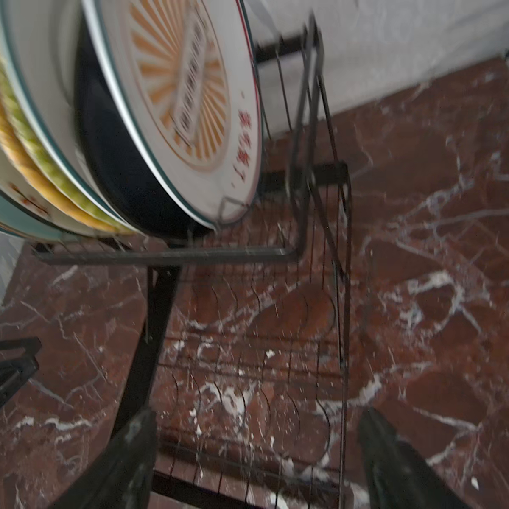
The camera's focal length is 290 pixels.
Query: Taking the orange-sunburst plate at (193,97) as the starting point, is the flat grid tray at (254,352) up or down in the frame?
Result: down
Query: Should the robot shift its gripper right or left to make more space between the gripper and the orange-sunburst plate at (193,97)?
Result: right
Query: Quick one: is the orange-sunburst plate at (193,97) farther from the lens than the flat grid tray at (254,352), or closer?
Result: closer
